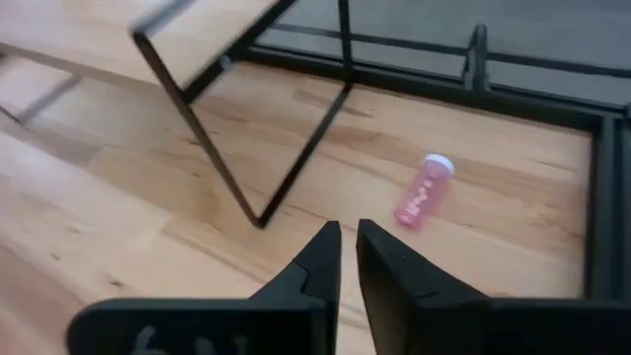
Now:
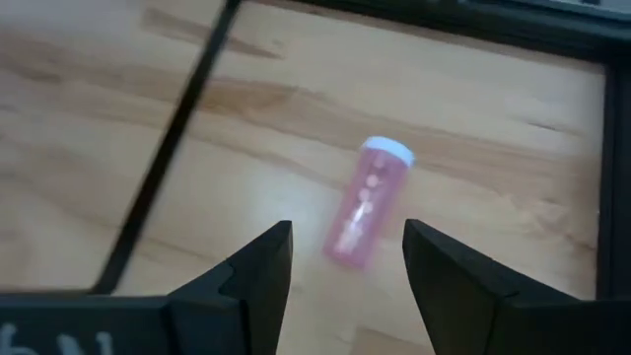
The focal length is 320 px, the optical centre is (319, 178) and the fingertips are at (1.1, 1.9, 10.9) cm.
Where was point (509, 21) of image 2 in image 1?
[517, 102]
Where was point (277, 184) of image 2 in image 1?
[367, 182]
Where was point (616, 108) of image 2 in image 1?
[597, 156]
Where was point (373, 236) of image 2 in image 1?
[427, 213]
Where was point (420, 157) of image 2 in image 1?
[460, 174]
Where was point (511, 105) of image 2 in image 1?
[523, 150]
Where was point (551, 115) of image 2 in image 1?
[551, 158]
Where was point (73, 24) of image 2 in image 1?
[254, 95]
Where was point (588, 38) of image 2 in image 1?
[573, 114]
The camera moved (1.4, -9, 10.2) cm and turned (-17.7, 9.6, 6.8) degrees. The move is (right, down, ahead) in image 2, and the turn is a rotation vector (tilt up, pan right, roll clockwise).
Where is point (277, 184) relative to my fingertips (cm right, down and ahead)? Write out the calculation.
Match in image 1: (367, 182)
Lens distortion: small
Without the rotation = (367, 182) rotated by (17.7, -9.6, -6.8) degrees = (308, 78)
Shift in y = 78 − 184 = -106 px
Pixels from centre = 78 − 178 = -100 px
Depth = (focal length × move down − pixels from centre × move ahead) ÷ shift = (320 × (-9) − (-100) × 10.2) ÷ (-106) = (-2880 − (-1020)) ÷ (-106) = -1860 ÷ (-106) = 17.5 cm
Right of the camera = (x − centre x) × depth ÷ focal length = (277 − 319) × 17.5 ÷ 320 = -2.3 cm
Down from the camera = (y − centre y) × depth ÷ focal length = (184 − 178) × 17.5 ÷ 320 = 0.3 cm
From the fingertips = (right, down, depth) − fingertips = (-2.3, 0.3, 17.5) − (1.1, 1.9, 10.9) = (-3.4, -1.6, 6.6) cm
If I closed now, would that point be between the fingertips? no
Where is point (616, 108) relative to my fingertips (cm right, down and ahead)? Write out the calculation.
Match in image 1: (597, 156)
Lens distortion: small
Without the rotation = (597, 156) rotated by (17.7, -9.6, -6.8) degrees = (522, 31)
Shift in x = 522 − 616 = -94 px
Pixels from centre = 522 − 319 = 203 px
Depth = (focal length × move right − pixels from centre × move ahead) ÷ shift = (320 × 1.4 − 203 × 10.2) ÷ (-94) = (448 − 2070.6) ÷ (-94) = -1622.6 ÷ (-94) = 17.3 cm
Right of the camera ≈ 16.3 cm
Down from the camera ≈ -3.8 cm
From the fingertips = (right, down, depth) − fingertips = (16.3, -3.8, 17.3) − (1.1, 1.9, 10.9) = (15.2, -5.7, 6.4) cm
If I closed now, would that point be between the fingertips? no
